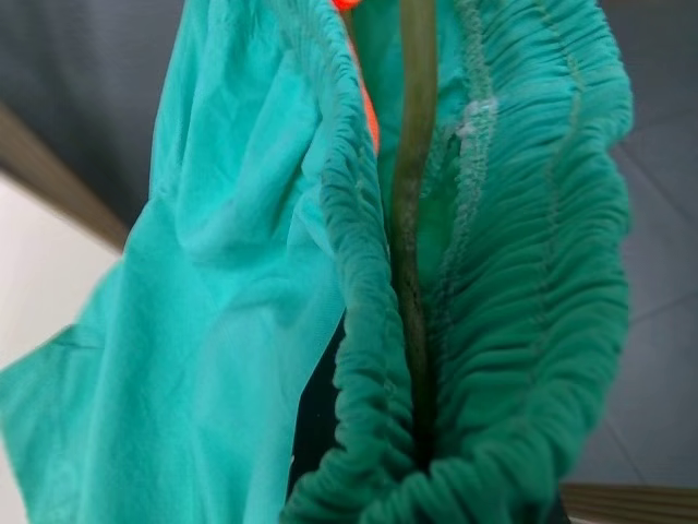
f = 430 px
Query: When you look at this photo, can you tell me which of the two, the spot at pixel (567, 21) or the spot at pixel (136, 421), is positioned farther away from the camera that took it?
Result: spot at pixel (136, 421)
Query: When you look at this photo, can you tell me which of the two, the spot at pixel (455, 211) or the spot at pixel (163, 492), is positioned farther away from the camera that took it?
Result: spot at pixel (163, 492)
Query: Distance from camera to the spot at pixel (585, 325): does it exceed 5 in? Answer yes or no.
Result: No
Query: Estimate the real-world distance between the spot at pixel (136, 421) and the spot at pixel (472, 385). Answer in inches. Digits only.
Result: 5.6
Query: how far away is the spot at pixel (472, 385) from the camera in this shot
Answer in inches. Digits only.
Result: 3.1
